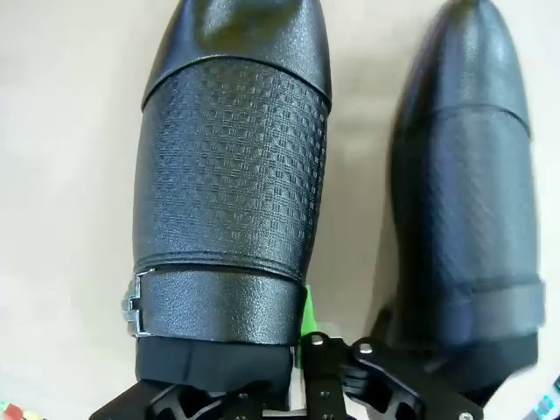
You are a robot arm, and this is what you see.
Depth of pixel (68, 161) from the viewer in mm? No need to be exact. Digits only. 155
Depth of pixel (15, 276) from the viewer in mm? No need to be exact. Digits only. 179
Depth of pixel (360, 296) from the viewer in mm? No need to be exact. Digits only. 195
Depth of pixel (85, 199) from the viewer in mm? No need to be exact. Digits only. 163
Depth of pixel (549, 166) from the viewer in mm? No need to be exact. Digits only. 171
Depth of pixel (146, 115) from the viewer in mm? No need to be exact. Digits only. 119
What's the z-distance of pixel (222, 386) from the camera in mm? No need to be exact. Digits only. 84
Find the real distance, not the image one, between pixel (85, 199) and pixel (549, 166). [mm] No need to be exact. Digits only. 315
